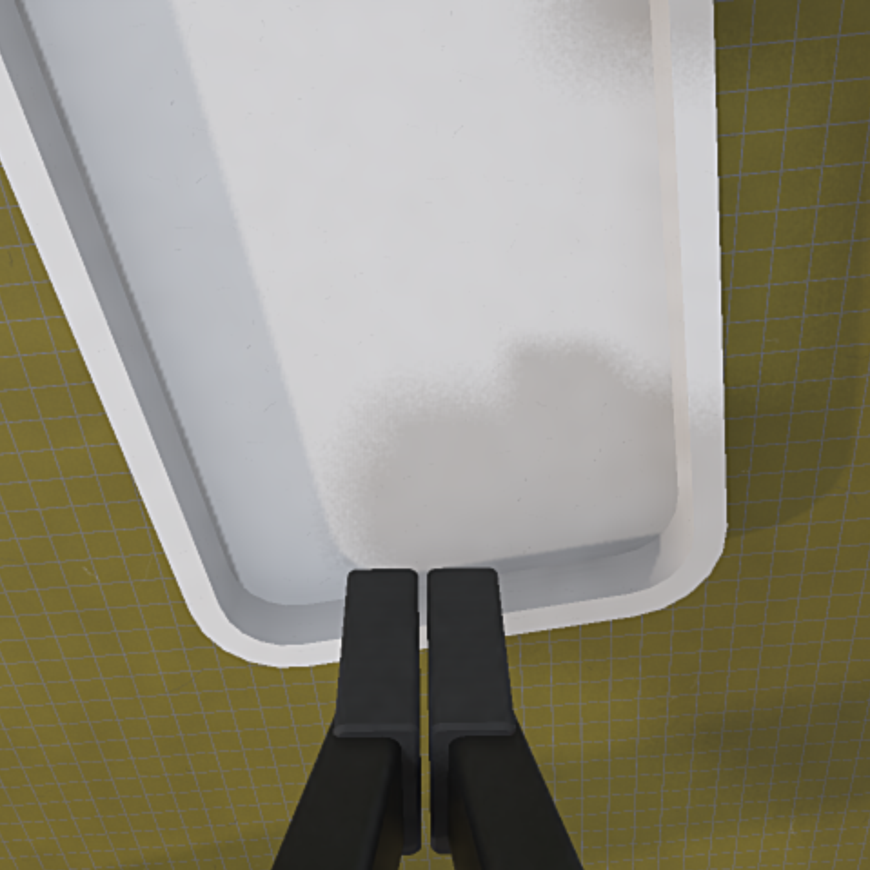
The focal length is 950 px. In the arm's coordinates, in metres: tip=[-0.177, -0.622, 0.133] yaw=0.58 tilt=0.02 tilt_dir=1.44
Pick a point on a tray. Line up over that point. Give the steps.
Tray: at (384, 289)
Spot straight below the gripper: (412, 284)
Gap right in the picture ≈ -0.006 m
Gap up in the picture ≈ -0.001 m
Picture right, in the arm's axes = (cos(yaw), sin(yaw)) = (cos(0.58), sin(0.58)) = (0.836, 0.548)
Picture up, in the arm's axes = (-sin(yaw), cos(yaw)) = (-0.548, 0.836)
Move = gap right * picture right + gap up * picture up = -0.006 * (0.836, 0.548) + (-0.001) * (-0.548, 0.836) = (-0.004, -0.004) m
Goal = tip + move = (-0.177, -0.622) + (-0.004, -0.004) = (-0.181, -0.626) m
Distance to move = sqrt((-0.004)^2 + (-0.004)^2) = 0.006 m
Lined up before moving (within 0.02 m)? 0.006 < 0.02, so yes
